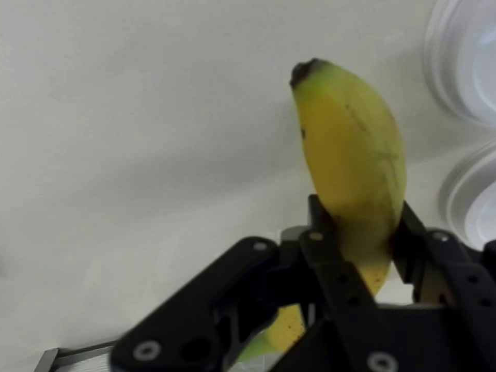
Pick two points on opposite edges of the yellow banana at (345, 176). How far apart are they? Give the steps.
True span ≈ 3.3 cm
Edges: (314, 186), (404, 159)
Span in the image = √((404 − 314)² + (186 − 159)²) = 94 px
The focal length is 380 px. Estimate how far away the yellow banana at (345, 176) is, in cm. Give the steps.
Distance from the camera = focal length × true span / span in the image = 380 × 3.3 / 94 = 13.3 cm
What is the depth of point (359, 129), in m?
0.123
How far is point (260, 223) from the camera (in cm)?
23.9
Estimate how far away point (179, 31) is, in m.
0.164
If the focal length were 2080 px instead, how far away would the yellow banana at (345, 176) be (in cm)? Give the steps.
Distance from the camera = focal length × true span / span in the image = 2080 × 3.3 / 94 = 73.0 cm
